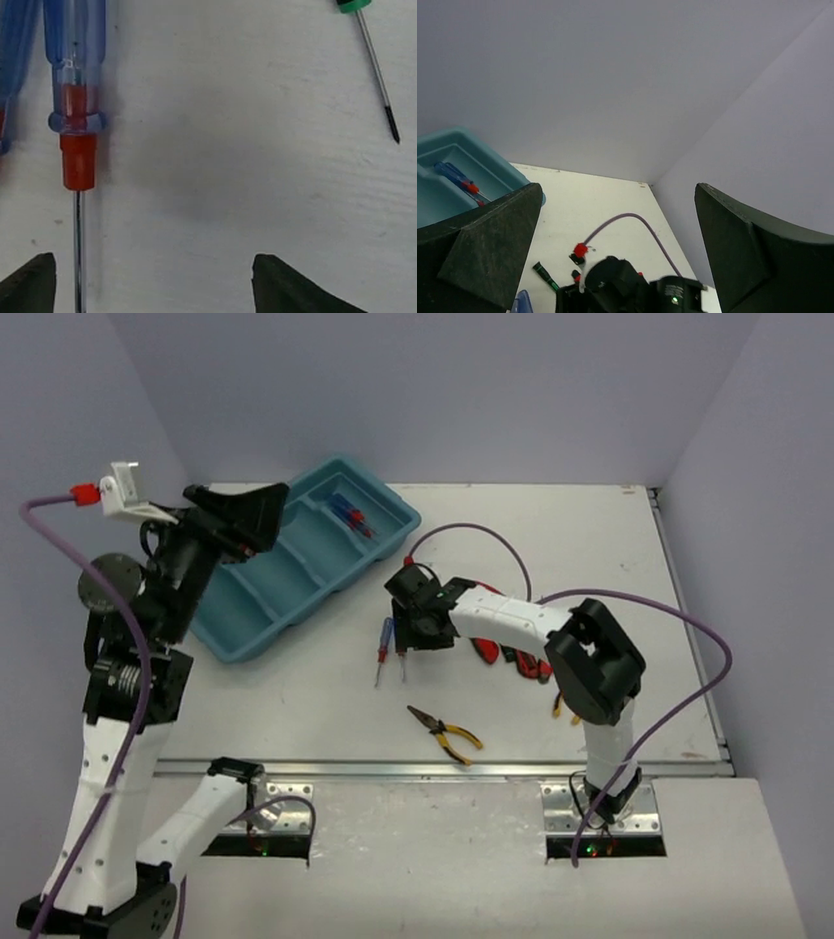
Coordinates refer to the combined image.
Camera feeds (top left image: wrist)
Question: camera to point (54, 203) longer than camera to point (16, 32)? Yes or no?
Answer: yes

Question: Say how far point (229, 213) is from point (16, 32). Roughly is fine. Say it as you would aloud.
Answer: ten centimetres

Question: Straight-line distance, point (410, 252) to point (71, 43)? Roughly is fine. Say it as you would aloud.
Answer: fifteen centimetres

Question: What depth does the camera see point (217, 50) at? Roughly is fine. Say it as you would aloud.
Answer: seventeen centimetres

